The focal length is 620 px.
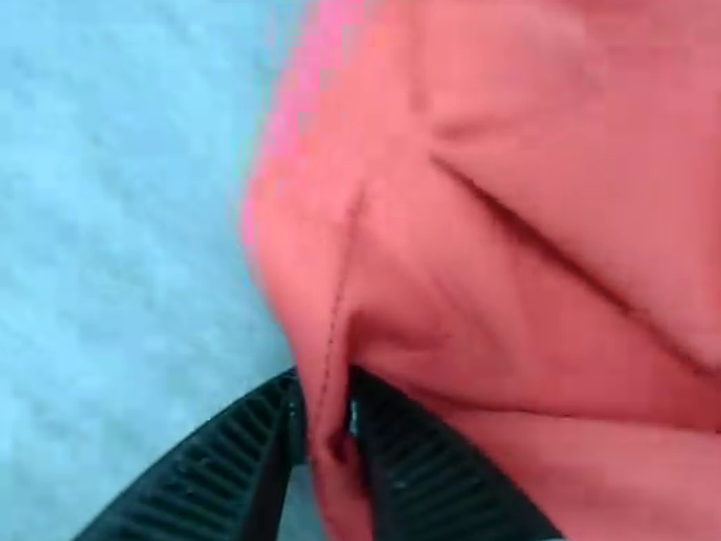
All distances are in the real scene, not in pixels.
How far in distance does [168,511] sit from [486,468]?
0.157ft

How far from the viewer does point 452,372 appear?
140mm

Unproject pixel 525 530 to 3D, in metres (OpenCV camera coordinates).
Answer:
(0.022, 0.035, 0.084)

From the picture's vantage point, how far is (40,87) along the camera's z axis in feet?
0.339

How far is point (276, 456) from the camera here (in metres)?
0.107

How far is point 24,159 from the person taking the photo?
10.7 cm

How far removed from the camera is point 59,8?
100 mm

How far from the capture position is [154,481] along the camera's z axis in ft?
0.307

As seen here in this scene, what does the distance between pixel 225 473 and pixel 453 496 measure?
0.035 m

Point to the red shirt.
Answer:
[543,232]

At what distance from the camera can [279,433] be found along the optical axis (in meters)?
0.108

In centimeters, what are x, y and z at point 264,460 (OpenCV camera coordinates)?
(-1.5, 3.0, 9.9)

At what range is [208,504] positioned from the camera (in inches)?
3.52

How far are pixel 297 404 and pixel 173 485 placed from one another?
0.032 m

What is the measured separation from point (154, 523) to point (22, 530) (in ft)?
0.197
